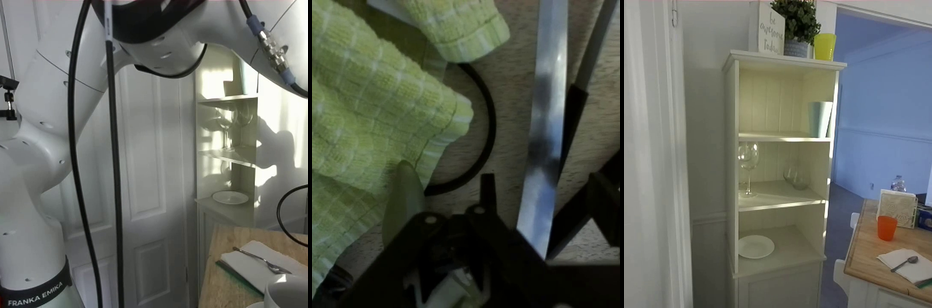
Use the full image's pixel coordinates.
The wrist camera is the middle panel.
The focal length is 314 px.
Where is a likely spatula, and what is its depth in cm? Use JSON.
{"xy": [546, 124], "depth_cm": 16.1}
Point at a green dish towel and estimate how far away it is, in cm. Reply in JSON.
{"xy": [324, 115], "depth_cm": 12.8}
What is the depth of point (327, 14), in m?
0.107
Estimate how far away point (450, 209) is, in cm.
20.3
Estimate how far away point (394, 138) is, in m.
0.159
